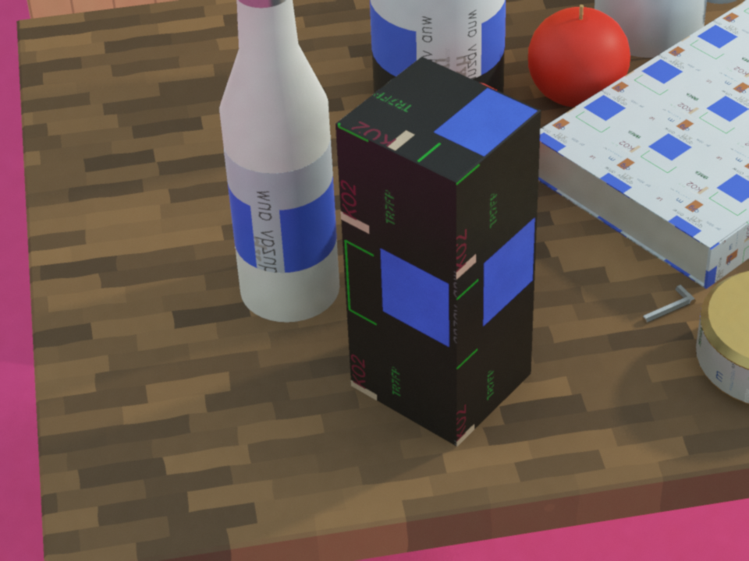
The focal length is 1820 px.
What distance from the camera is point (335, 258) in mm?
1073

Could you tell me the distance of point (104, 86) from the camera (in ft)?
4.104

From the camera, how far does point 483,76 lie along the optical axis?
3.881 ft

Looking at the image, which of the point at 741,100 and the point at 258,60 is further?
the point at 741,100

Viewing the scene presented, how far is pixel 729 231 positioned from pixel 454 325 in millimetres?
223

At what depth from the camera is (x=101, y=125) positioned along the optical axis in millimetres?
1219

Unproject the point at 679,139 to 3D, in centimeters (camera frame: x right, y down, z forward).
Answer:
(19.0, -8.8, 113.7)

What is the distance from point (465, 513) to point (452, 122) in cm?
21.4

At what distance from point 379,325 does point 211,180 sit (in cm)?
23.7

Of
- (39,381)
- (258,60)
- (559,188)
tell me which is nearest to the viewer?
(258,60)

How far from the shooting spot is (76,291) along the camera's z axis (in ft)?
3.618

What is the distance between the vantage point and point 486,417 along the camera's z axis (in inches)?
39.97

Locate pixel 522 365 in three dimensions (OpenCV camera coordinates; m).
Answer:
(0.083, 0.048, 1.024)

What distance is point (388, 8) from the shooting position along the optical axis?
114.9 cm

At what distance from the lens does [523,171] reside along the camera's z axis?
0.922m

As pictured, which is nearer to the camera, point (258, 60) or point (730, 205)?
point (258, 60)

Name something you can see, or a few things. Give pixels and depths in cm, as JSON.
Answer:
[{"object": "hex key", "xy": [672, 306], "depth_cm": 107.0}]

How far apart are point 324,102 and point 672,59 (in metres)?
0.303
